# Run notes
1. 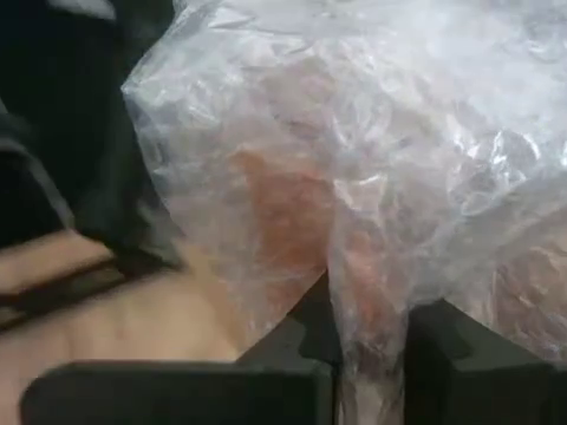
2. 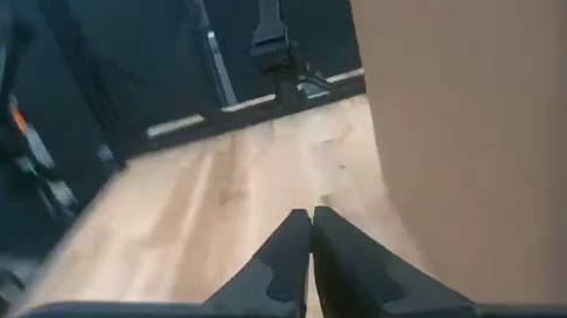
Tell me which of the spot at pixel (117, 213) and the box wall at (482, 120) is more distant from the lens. spot at pixel (117, 213)
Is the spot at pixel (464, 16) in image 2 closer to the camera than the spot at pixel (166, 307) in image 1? yes
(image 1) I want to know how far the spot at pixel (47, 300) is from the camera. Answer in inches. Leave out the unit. 26.2
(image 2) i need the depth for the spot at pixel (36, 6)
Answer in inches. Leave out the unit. 26.2
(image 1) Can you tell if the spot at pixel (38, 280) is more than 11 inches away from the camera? yes
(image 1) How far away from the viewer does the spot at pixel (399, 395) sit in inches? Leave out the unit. 3.1
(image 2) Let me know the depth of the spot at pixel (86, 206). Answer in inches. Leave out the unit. 24.7
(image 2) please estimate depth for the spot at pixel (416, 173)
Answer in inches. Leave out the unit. 11.4
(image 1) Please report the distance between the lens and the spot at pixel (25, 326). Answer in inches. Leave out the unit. 25.6
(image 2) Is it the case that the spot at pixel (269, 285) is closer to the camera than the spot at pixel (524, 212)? yes
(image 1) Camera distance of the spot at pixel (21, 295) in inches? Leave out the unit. 26.2
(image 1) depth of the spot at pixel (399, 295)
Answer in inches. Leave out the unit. 3.2
